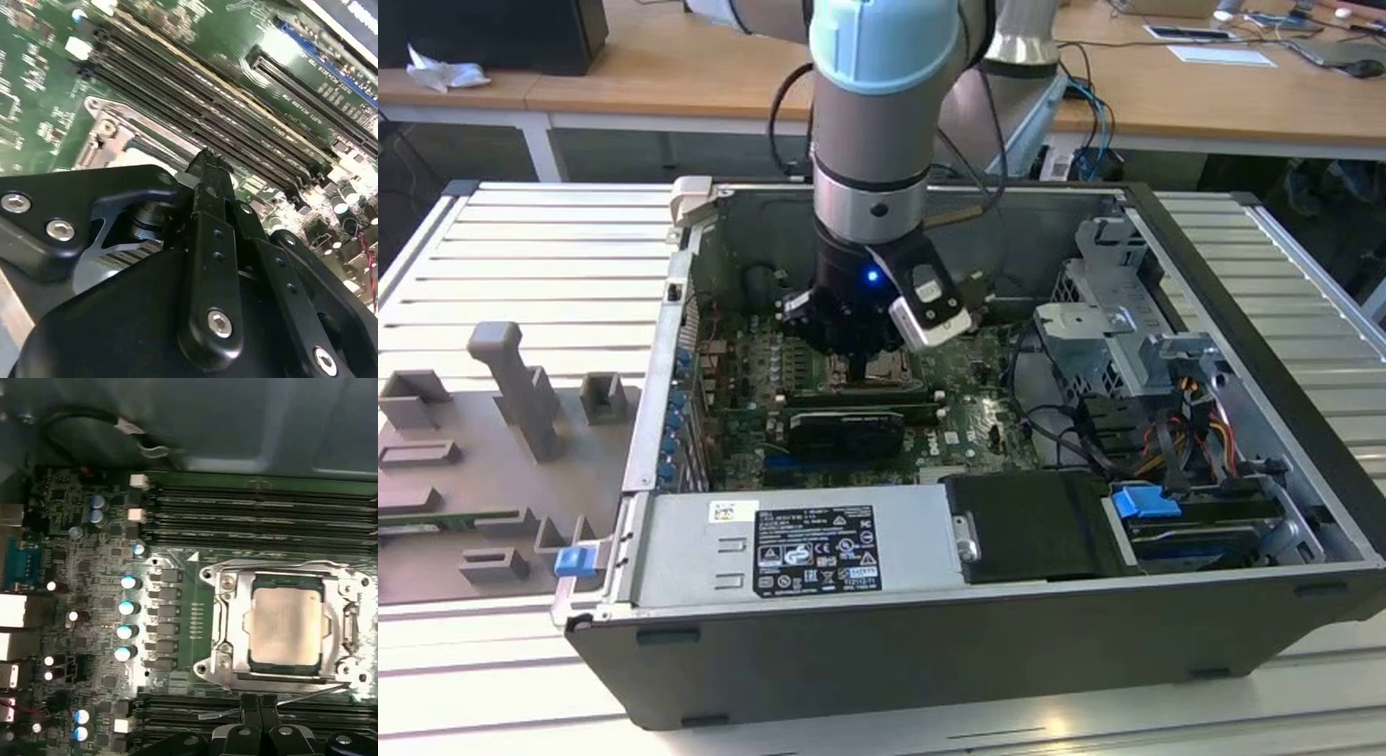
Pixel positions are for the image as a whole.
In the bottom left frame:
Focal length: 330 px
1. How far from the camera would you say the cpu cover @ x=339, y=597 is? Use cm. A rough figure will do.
19cm
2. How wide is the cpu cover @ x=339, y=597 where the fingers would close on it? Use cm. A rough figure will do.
9cm
